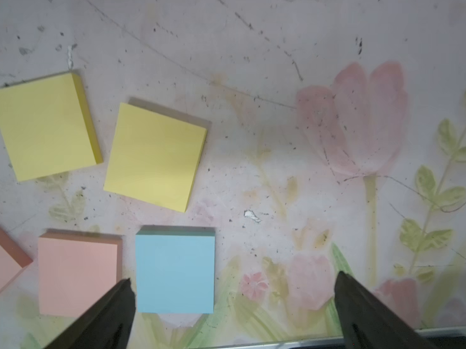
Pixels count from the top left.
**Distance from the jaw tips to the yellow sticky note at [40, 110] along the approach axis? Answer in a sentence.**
Projected onto the approach axis, the distance from the fingertips to the yellow sticky note at [40, 110] comes to 12.7 centimetres.

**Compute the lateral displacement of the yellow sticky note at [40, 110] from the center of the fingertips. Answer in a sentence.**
The arm's lateral step to align the jaws with the yellow sticky note at [40, 110] is 17.2 centimetres left.

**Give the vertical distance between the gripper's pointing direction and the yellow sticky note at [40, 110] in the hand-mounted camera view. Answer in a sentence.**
For the arm to point straight at the yellow sticky note at [40, 110], its up/down shift in the gripper's own frame is 4.7 centimetres up.

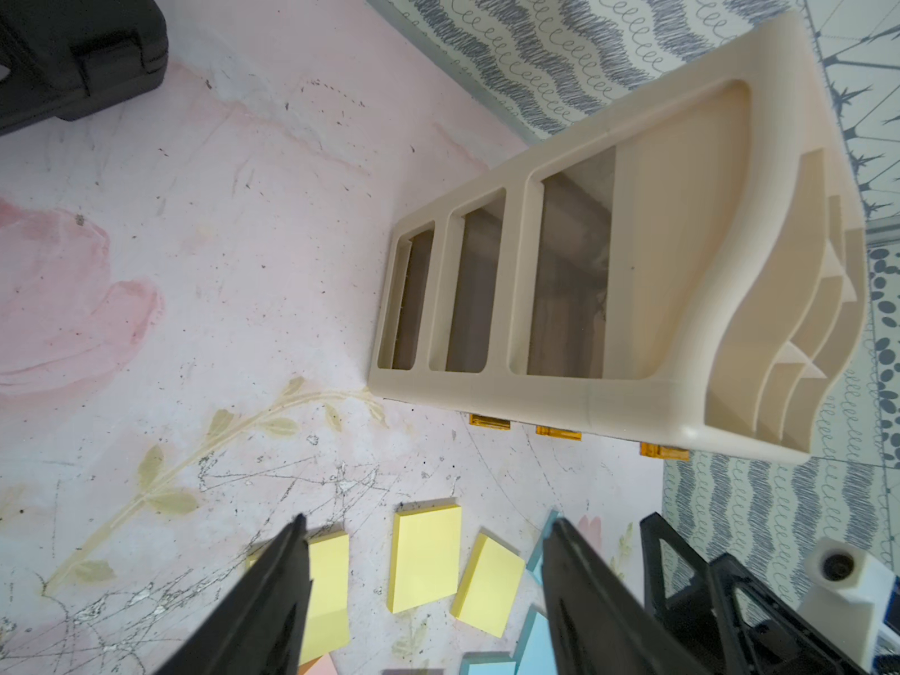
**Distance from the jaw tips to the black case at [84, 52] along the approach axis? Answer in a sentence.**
Projected onto the approach axis, the distance from the fingertips to the black case comes to 17.1 centimetres.

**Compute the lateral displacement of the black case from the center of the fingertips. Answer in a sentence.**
The arm's lateral step to align the jaws with the black case is 17.6 centimetres left.

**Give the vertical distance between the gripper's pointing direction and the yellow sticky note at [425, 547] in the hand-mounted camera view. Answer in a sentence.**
For the arm to point straight at the yellow sticky note at [425, 547], its up/down shift in the gripper's own frame is 24.6 centimetres down.

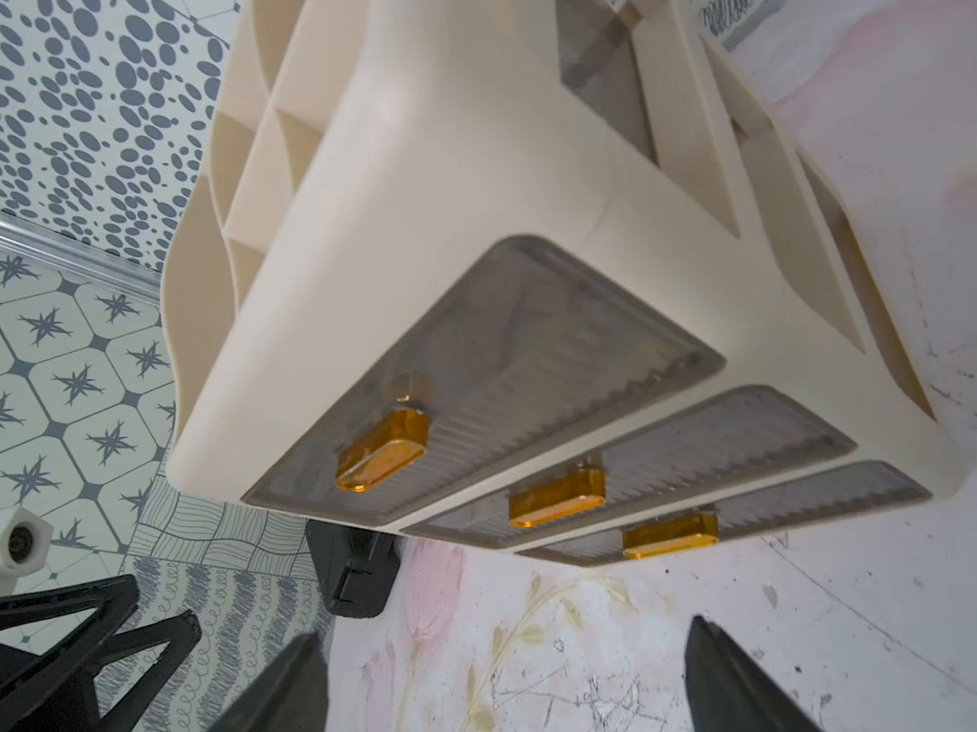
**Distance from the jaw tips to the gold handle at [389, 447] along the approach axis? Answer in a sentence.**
Projected onto the approach axis, the distance from the fingertips to the gold handle at [389, 447] comes to 5.3 centimetres.

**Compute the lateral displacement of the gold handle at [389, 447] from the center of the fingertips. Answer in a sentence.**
The arm's lateral step to align the jaws with the gold handle at [389, 447] is 3.3 centimetres left.

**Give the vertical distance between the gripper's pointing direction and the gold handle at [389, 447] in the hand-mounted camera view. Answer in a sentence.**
For the arm to point straight at the gold handle at [389, 447], its up/down shift in the gripper's own frame is 1.0 centimetres up.

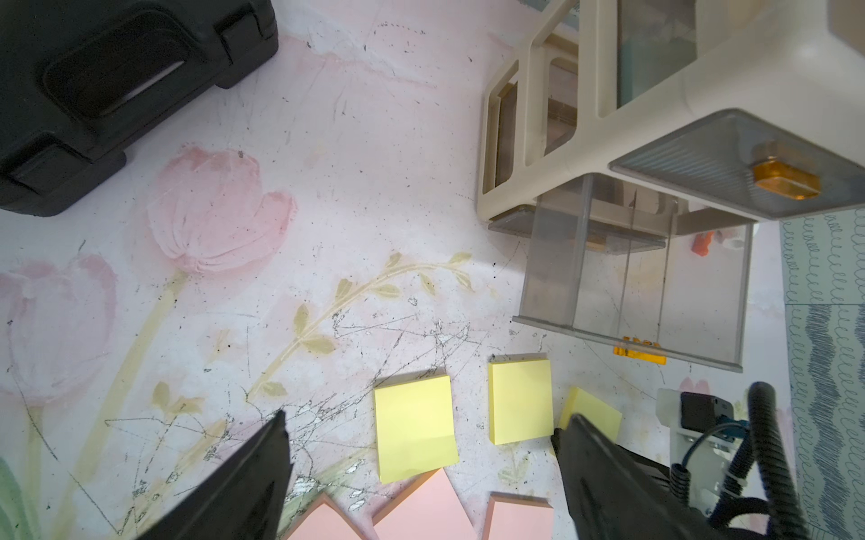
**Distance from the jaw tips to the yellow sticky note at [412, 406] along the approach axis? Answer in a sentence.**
Projected onto the approach axis, the distance from the fingertips to the yellow sticky note at [412, 406] comes to 14.0 centimetres.

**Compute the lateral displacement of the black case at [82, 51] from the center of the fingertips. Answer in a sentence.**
The arm's lateral step to align the jaws with the black case at [82, 51] is 22.8 centimetres left.

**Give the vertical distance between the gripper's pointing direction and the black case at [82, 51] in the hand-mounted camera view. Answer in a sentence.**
For the arm to point straight at the black case at [82, 51], its up/down shift in the gripper's own frame is 11.5 centimetres up.

